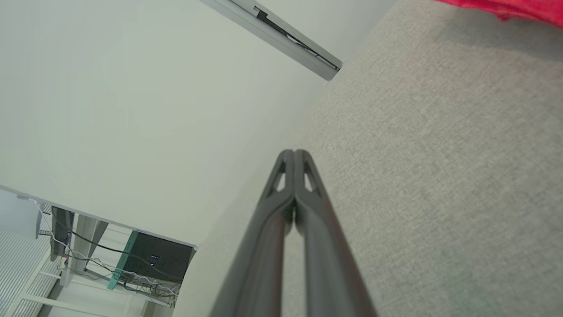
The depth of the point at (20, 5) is 583 mm.
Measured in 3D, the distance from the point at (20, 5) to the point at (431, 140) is 891 mm.
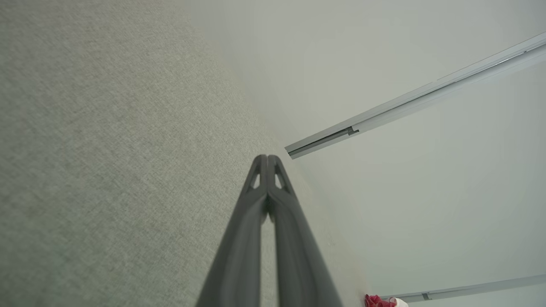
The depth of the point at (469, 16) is 496 mm.
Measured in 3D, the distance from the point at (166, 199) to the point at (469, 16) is 771 mm.
